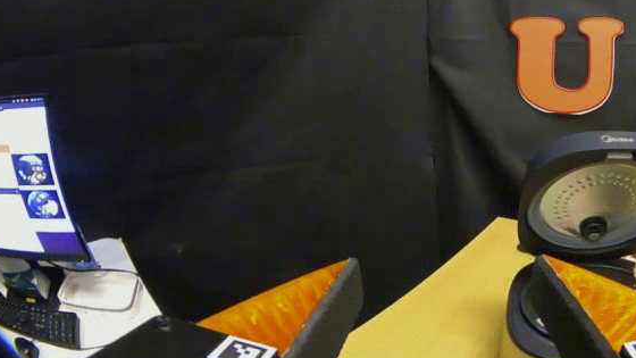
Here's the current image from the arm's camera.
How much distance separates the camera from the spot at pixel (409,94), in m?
About 1.006 metres.

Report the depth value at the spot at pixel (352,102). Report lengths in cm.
I'd estimate 92.5 centimetres.

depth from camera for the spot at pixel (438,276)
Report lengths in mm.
The camera is 694 millimetres from the spot at pixel (438,276).

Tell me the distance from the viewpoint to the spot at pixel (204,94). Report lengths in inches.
It's roughly 29.0 inches from the lens.

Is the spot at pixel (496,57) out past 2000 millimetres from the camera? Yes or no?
no

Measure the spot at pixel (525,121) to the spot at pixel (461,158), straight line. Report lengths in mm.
About 245 millimetres, straight-line.

